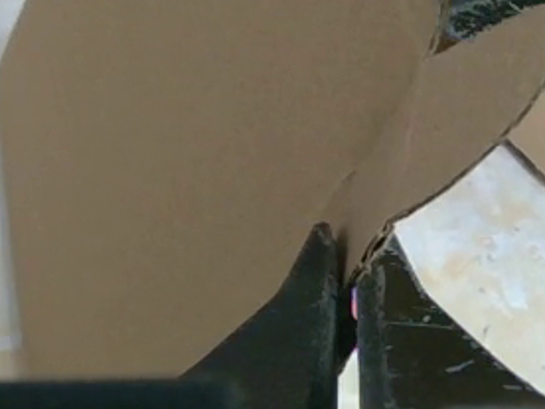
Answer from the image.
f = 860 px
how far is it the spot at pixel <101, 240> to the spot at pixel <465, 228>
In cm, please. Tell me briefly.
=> The distance is about 22 centimeters.
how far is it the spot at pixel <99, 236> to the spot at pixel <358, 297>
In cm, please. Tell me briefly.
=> The distance is about 12 centimeters.
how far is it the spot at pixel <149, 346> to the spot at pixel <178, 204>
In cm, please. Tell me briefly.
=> The distance is about 3 centimeters.
